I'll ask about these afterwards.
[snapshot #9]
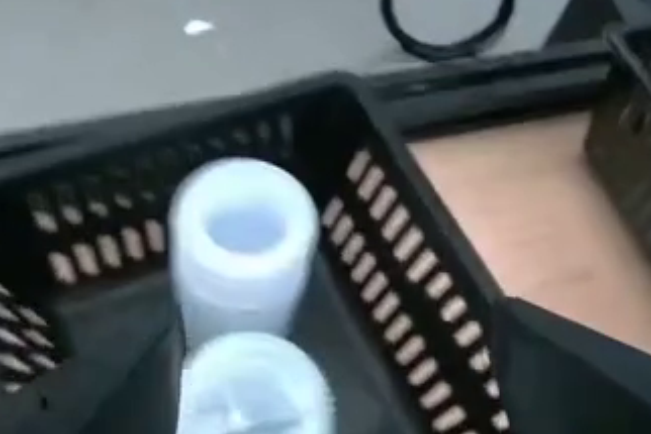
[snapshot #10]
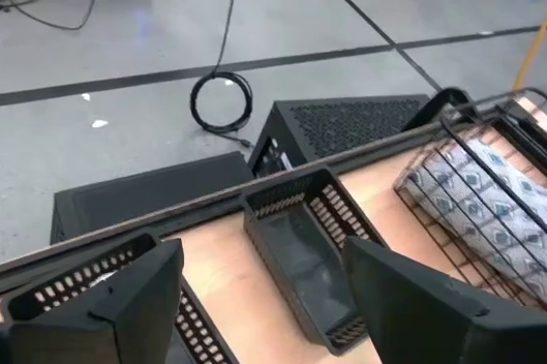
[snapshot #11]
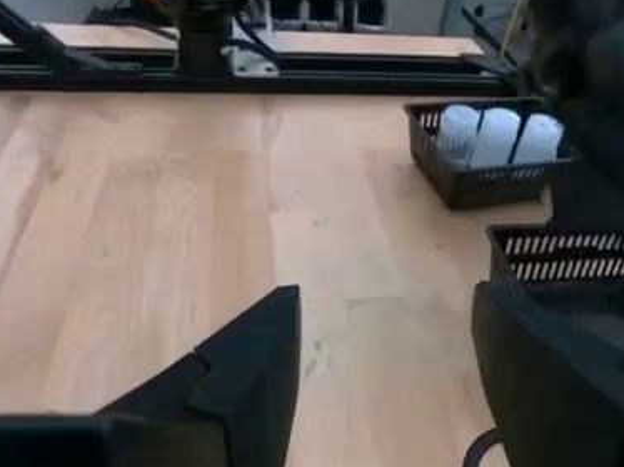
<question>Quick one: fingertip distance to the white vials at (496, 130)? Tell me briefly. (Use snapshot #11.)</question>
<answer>0.418 m, roughly.</answer>
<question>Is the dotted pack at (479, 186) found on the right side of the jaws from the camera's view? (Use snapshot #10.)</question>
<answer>yes</answer>
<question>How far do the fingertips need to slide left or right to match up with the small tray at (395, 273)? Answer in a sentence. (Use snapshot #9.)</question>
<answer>It comes to 0.021 m right.</answer>
